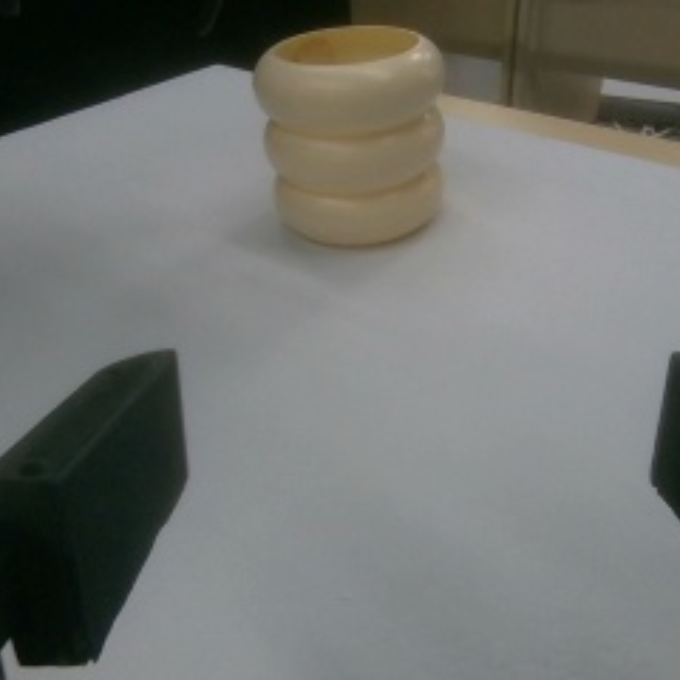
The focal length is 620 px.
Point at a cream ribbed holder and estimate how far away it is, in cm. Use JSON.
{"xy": [347, 80], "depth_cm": 29.7}
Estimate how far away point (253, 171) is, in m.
0.45
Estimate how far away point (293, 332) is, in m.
0.30
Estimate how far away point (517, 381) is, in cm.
26.7
